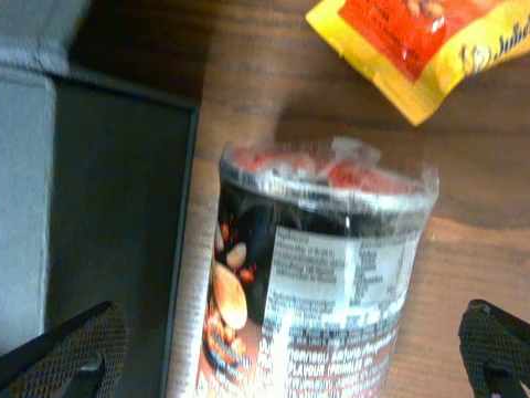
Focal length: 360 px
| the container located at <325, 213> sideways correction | right by 0.9 cm |
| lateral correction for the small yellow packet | right by 4.2 cm |
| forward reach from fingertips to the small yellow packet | 5.4 cm |
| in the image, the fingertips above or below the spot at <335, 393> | above |
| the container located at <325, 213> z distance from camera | 8.4 cm |
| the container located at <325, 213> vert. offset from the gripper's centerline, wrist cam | up by 3.3 cm |
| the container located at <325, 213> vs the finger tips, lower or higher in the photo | higher |
